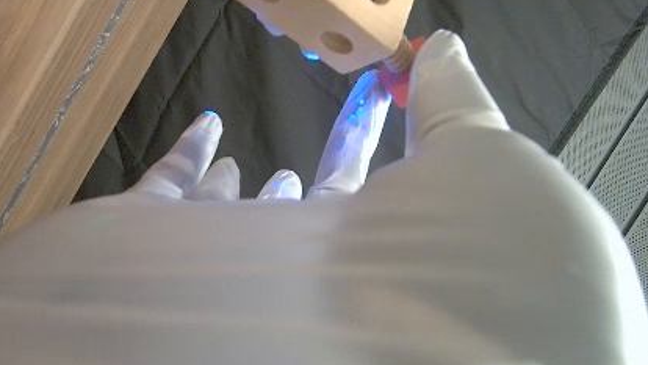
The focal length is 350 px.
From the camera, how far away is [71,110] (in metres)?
0.315

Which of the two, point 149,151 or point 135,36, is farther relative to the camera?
point 149,151

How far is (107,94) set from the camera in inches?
15.68

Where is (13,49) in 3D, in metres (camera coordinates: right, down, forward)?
(-0.183, -0.073, 0.181)

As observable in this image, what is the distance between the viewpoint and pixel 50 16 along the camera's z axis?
0.654ft

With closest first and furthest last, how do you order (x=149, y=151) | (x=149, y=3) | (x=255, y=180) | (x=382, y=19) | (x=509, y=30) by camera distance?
(x=382, y=19) → (x=149, y=3) → (x=149, y=151) → (x=255, y=180) → (x=509, y=30)

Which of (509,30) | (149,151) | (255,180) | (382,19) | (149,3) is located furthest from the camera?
(509,30)

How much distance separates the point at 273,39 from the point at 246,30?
0.048 meters

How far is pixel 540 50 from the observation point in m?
0.816

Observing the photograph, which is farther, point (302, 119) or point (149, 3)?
point (302, 119)

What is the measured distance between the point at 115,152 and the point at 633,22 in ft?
3.732

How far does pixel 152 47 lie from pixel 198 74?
94 millimetres

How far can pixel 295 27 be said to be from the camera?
0.103m

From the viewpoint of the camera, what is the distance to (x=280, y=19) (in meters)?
0.101

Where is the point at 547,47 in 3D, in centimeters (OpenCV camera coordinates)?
(47.5, -27.1, 82.0)

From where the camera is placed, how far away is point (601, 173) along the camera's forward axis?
1122 mm

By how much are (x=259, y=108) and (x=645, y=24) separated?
3.003 ft

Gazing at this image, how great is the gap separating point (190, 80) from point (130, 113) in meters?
0.111

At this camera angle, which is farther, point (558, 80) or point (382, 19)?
point (558, 80)

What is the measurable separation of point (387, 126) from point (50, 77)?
57.6 cm

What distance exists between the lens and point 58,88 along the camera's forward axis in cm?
26.3

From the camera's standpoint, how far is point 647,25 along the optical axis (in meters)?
0.898

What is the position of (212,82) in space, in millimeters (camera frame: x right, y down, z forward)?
(-195, -160, 576)
